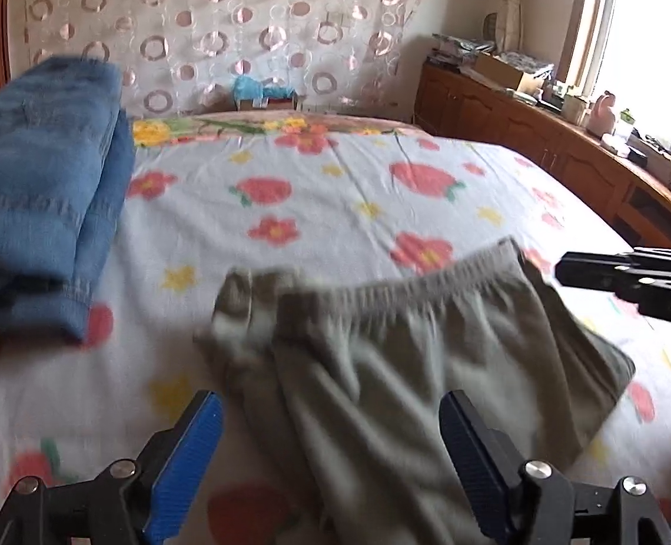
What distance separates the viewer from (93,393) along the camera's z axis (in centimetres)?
13.4

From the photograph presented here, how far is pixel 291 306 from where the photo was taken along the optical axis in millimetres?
147

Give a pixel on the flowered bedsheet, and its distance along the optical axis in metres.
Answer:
[328, 187], 0.297 metres

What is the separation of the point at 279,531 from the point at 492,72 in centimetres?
204.5

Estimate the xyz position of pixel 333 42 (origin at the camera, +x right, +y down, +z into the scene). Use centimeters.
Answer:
(-0.5, -127.8, 174.7)

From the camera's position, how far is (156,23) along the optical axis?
1.394 metres

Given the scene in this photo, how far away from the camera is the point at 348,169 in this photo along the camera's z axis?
1.082 feet

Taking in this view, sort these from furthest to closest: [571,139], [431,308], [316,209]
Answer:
[571,139] > [316,209] > [431,308]

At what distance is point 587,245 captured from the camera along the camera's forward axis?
0.315m

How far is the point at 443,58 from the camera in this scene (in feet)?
6.095

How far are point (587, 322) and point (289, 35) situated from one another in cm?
200.2

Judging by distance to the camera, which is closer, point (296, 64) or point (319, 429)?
point (319, 429)

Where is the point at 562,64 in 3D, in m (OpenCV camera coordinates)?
(1.216, -1.159, 1.471)

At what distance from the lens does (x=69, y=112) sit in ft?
0.632

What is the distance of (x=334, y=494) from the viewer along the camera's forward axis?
0.105 meters

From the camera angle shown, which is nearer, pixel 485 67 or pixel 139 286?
pixel 139 286

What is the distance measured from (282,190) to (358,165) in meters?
0.093

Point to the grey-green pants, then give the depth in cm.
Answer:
(398, 357), 14.9 cm

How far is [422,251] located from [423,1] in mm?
2211
